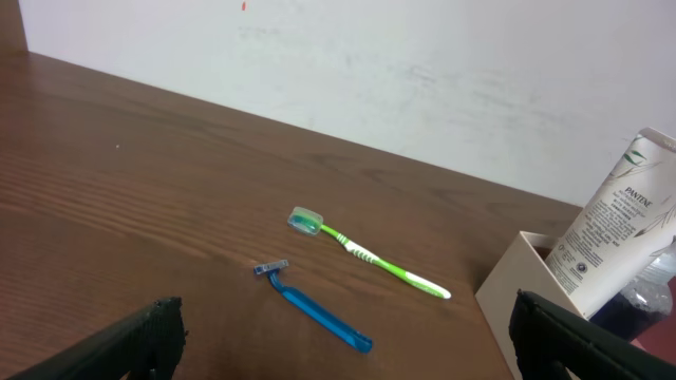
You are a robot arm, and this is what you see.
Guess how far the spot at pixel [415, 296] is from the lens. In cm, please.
34.5 centimeters
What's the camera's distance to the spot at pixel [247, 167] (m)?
0.457 meters
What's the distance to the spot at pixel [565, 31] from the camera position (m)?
0.499 meters
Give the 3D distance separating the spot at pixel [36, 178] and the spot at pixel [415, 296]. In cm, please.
39.5 centimeters
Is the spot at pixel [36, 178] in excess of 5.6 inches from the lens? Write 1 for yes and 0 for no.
1
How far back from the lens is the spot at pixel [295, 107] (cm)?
59.1 centimeters
